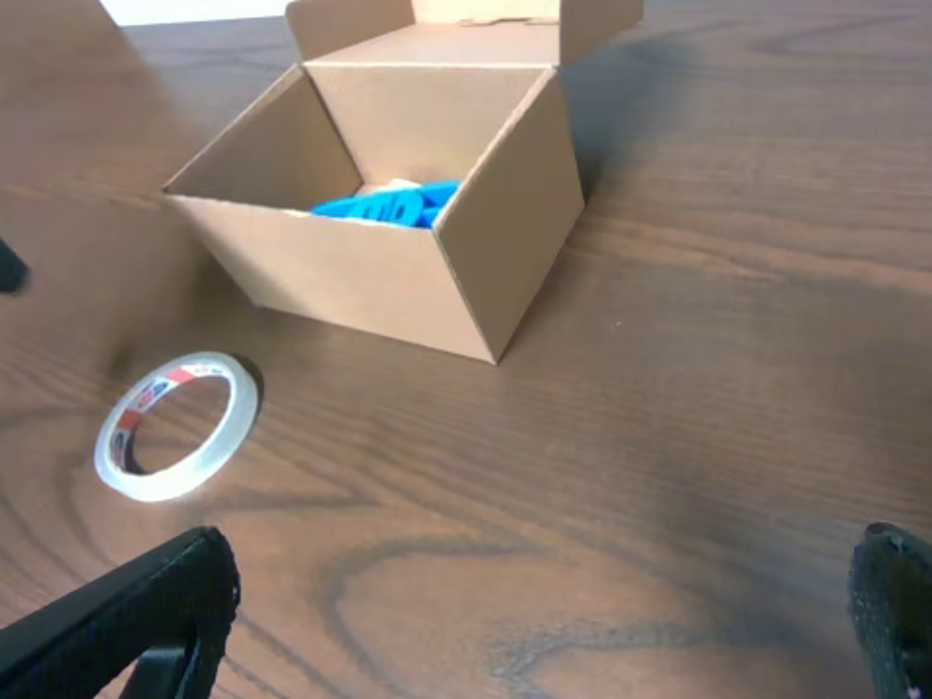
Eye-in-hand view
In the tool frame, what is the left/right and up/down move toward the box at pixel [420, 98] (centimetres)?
7.7 cm to the left, 4.9 cm up
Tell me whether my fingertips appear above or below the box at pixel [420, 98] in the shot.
below
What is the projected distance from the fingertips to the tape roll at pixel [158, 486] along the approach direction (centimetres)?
20.7 cm
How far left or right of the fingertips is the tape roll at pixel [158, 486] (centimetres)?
21.0 cm to the left
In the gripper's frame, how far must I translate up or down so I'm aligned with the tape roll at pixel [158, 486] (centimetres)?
14.1 cm down
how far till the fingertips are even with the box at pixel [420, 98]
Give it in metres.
0.356 m
